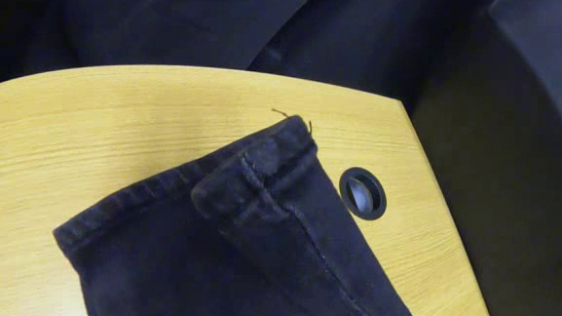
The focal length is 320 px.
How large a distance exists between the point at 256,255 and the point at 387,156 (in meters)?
0.212

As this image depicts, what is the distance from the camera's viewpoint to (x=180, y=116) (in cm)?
22.2

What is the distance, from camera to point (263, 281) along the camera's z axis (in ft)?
0.514

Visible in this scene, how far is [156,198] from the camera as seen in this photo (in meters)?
0.169

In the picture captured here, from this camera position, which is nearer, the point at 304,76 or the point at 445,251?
the point at 445,251

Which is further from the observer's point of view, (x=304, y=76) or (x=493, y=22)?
(x=304, y=76)

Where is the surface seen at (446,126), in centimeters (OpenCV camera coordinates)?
(18.3, -4.9, 32.1)

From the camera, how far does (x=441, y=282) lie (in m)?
0.253

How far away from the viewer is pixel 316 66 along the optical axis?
1.666 ft

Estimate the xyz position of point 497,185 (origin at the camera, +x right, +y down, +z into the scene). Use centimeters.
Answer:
(21.1, 2.3, 25.4)

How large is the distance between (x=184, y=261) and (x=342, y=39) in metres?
0.428

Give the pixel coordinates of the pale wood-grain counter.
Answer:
[6,199]

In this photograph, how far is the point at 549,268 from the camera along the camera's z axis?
0.188 metres

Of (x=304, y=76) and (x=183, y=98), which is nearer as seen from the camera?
(x=183, y=98)

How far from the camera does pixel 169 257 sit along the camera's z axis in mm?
151

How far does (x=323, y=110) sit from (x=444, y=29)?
19.2 centimetres

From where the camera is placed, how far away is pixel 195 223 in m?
0.167

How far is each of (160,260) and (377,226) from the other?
186 millimetres
